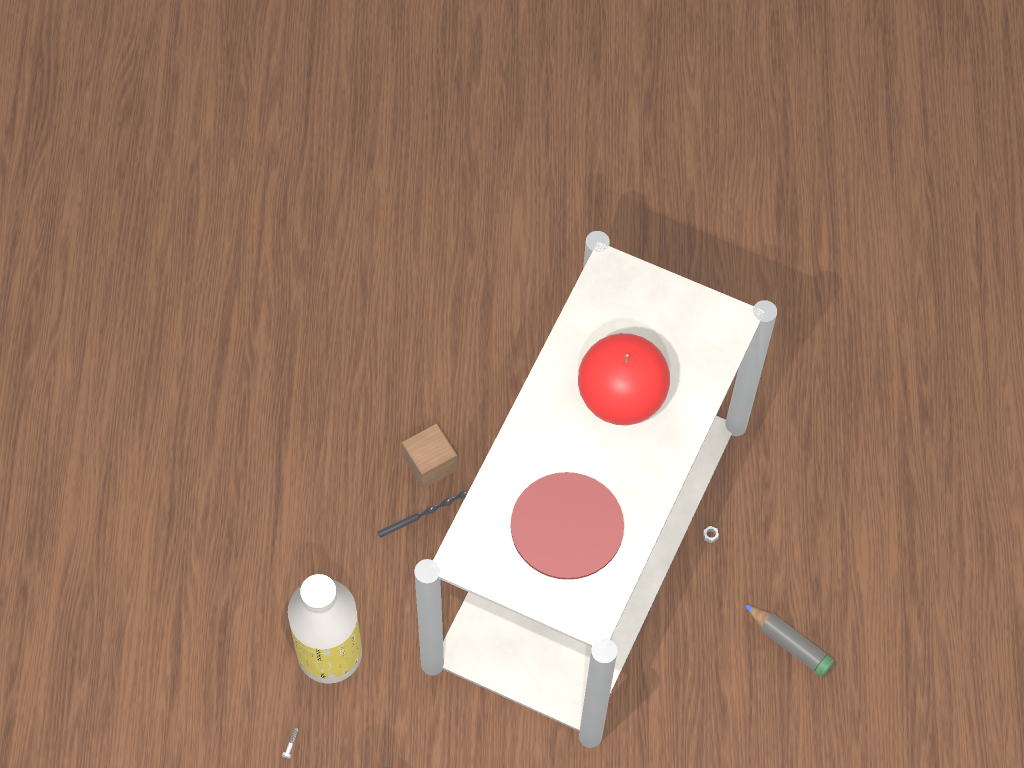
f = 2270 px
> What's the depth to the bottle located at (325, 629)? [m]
1.92 m
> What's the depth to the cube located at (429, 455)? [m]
2.09 m
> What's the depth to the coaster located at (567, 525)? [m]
1.84 m
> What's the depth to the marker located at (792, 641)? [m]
2.04 m
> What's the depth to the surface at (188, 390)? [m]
2.15 m
